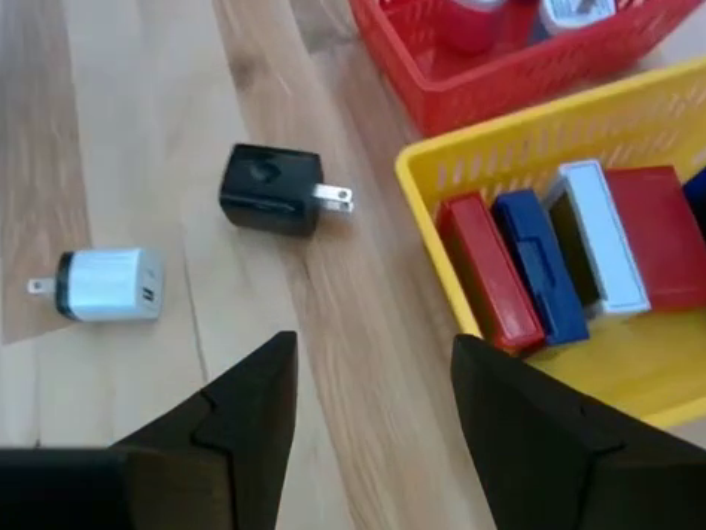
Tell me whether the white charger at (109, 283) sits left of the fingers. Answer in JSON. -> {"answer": true}
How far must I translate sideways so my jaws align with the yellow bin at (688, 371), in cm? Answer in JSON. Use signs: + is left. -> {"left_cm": -13.3}
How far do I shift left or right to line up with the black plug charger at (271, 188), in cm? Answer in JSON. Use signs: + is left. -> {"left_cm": 3.6}
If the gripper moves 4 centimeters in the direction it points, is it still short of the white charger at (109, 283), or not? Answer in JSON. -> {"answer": true}
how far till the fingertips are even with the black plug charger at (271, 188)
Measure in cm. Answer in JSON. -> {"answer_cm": 10.5}
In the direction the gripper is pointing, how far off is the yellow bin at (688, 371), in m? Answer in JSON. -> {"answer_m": 0.071}
